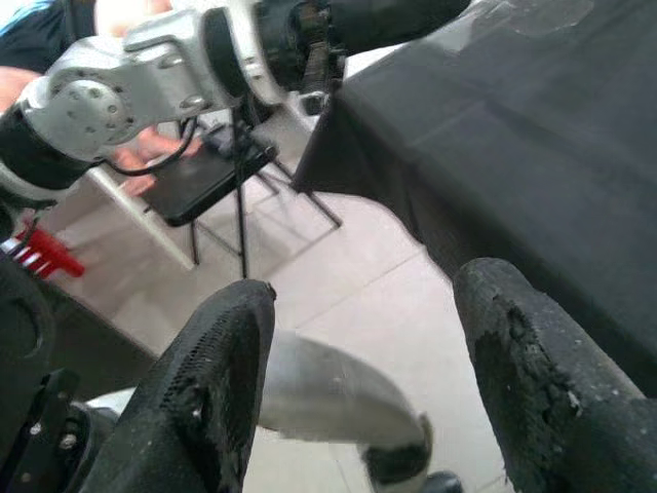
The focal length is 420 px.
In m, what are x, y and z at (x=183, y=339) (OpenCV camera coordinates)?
(-0.026, 0.017, 0.073)

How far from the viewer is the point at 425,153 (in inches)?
12.98

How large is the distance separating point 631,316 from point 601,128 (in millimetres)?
154

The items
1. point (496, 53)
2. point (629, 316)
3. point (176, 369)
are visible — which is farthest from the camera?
point (496, 53)

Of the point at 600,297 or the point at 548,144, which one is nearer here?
the point at 600,297

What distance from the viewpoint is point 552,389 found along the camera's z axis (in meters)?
0.061

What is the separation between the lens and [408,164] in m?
0.340

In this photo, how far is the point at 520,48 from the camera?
1.326ft

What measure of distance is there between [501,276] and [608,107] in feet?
0.964

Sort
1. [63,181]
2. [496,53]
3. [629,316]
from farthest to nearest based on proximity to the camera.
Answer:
[496,53] → [63,181] → [629,316]

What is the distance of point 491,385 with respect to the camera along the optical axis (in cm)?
8.0

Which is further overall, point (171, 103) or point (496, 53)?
point (496, 53)

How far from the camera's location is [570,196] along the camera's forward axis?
0.253m

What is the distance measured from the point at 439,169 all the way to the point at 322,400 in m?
0.240

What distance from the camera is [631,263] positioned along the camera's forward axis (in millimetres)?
210

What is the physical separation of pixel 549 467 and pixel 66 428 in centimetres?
27.7

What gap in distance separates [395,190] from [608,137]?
16.6 centimetres

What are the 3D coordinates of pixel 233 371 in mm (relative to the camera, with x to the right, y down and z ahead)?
(-17, 23, 73)

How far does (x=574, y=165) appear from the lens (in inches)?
10.62

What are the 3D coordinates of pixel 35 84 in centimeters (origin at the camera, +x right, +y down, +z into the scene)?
(-17.1, -9.1, 24.1)

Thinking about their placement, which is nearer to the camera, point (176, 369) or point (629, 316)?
point (176, 369)

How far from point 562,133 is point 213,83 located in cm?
24.0

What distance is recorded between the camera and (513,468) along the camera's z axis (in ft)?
0.237
